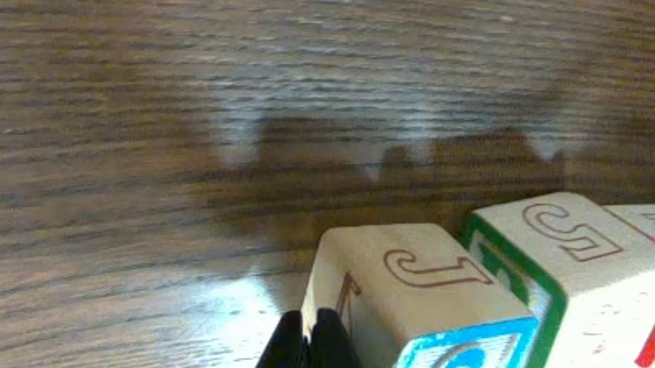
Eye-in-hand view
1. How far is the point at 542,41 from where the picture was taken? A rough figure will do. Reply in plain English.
The photo places the point at 542,41 at a depth of 11 cm.
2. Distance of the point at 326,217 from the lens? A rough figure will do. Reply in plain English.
The point at 326,217 has a depth from the camera of 10 cm.
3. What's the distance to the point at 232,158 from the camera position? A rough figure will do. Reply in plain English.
From the lens, the point at 232,158 is about 9 cm away.
